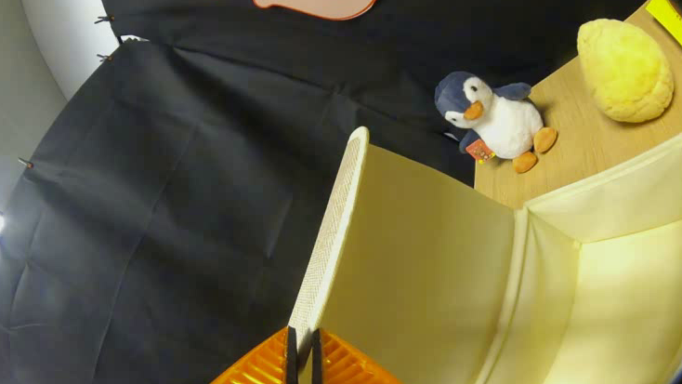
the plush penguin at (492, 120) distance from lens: 45.9cm
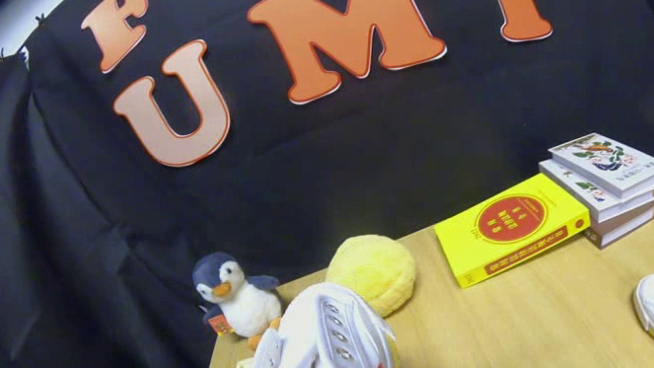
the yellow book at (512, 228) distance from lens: 49.4cm
